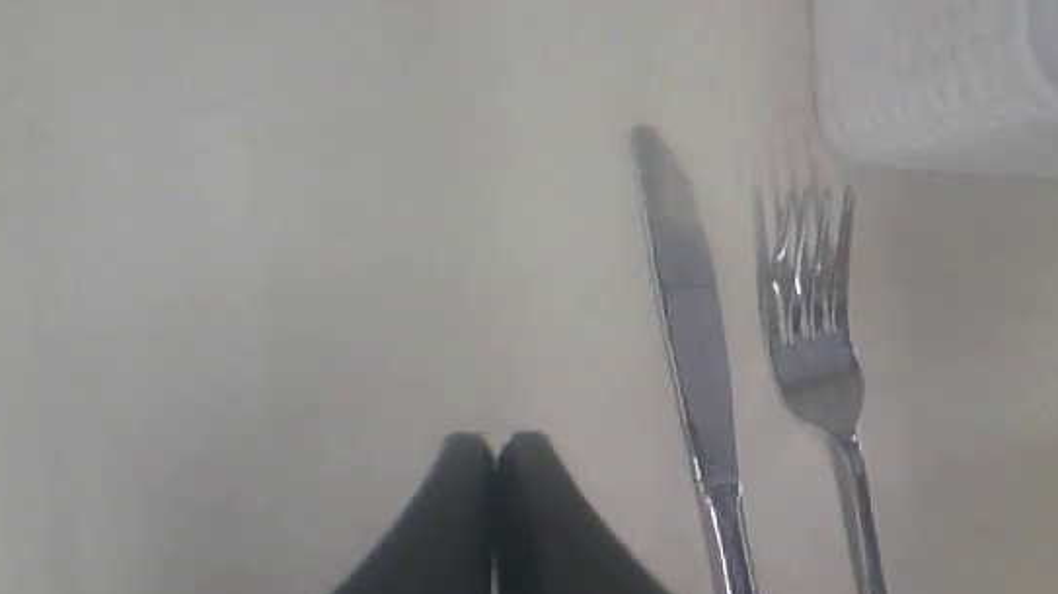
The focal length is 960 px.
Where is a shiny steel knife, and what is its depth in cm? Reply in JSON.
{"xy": [686, 281], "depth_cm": 26.0}
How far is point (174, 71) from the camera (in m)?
0.238
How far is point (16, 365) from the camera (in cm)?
22.4
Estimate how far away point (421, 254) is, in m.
0.246
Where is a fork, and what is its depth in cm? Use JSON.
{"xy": [807, 240], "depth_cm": 26.8}
